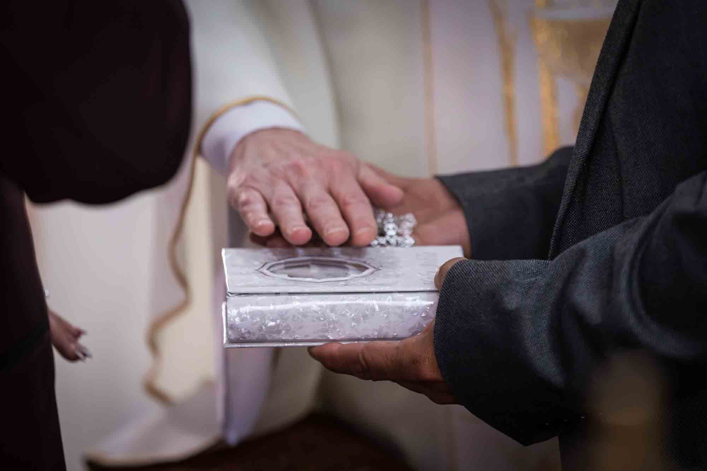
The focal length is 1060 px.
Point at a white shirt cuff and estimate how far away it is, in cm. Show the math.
Location: (241, 129)
Endpoints: (200, 151), (283, 107)
Size in pixels = √((283 − 200)² + (151 − 107)²) = 94 px
Physical size ≈ 9.9 cm
Distance from the camera = focal length × physical size / size in pixels = 1060 × 9.9 / 94 = 111.6 cm
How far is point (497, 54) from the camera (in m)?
1.236
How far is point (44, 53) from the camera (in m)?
0.706
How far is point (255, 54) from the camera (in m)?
1.195
